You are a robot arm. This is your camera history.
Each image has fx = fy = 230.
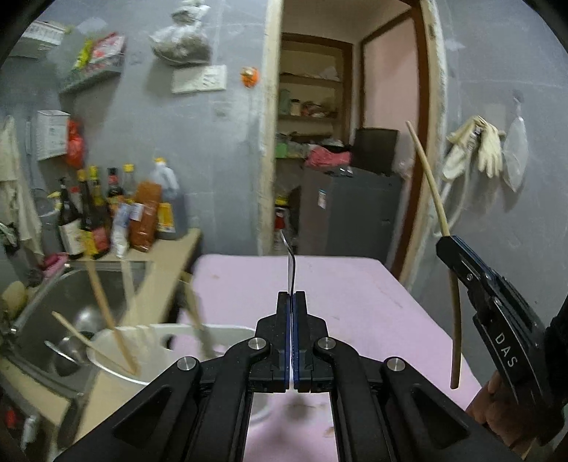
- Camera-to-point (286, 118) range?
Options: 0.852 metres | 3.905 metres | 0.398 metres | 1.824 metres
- 1.824 metres
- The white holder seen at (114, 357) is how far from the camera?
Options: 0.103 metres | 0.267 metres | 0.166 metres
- 0.166 metres
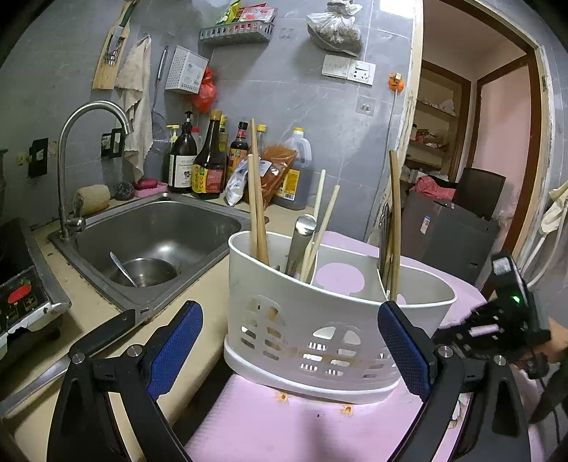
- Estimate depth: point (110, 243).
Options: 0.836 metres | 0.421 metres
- 0.421 metres
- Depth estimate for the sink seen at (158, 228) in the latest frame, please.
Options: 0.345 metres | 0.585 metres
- 0.585 metres
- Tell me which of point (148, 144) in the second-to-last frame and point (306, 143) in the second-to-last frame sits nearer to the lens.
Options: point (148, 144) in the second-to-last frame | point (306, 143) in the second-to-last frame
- point (148, 144) in the second-to-last frame
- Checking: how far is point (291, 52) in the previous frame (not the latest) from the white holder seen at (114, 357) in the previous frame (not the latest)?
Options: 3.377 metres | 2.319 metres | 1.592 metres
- 2.319 metres
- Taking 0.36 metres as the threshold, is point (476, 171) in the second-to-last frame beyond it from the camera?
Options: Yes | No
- Yes
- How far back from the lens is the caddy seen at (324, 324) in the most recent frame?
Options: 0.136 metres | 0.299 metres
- 0.136 metres
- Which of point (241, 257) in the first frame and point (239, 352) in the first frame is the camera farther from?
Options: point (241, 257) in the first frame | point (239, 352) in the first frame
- point (241, 257) in the first frame
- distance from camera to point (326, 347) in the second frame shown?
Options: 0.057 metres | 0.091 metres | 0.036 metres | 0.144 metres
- 0.144 metres
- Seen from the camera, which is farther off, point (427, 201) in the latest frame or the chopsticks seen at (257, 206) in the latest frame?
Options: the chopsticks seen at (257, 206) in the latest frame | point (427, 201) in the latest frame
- point (427, 201) in the latest frame
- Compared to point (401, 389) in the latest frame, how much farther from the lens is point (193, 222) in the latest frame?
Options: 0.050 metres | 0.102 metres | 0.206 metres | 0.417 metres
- 0.417 metres
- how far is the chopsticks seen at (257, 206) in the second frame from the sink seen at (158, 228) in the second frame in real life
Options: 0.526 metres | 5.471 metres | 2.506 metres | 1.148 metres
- 0.526 metres
